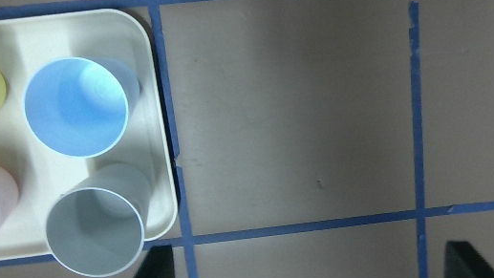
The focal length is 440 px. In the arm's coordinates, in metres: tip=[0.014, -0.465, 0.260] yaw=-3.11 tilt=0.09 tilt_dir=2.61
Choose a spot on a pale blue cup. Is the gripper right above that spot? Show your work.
Pale blue cup: at (79, 101)
Spot straight below the gripper: (266, 110)
Error right in the image ≈ -0.169 m
Error up in the image ≈ 0.016 m
Image right, in the arm's axes = (cos(yaw), sin(yaw)) = (cos(-3.11), sin(-3.11)) = (-1.000, -0.032)
Image up, in the arm's axes = (-sin(yaw), cos(yaw)) = (0.032, -1.000)
Move = error right × image right + error up × image up = -0.169 × (-1.000, -0.032) + 0.016 × (0.032, -1.000) = (0.170, -0.011) m
New position = tip + move = (0.014, -0.465) + (0.170, -0.011) = (0.184, -0.476) m
Length of the move = √(0.170² + (-0.011)²) = 0.170 m
Lined up (within 0.02 m)? 0.170 ≥ 0.02, so no
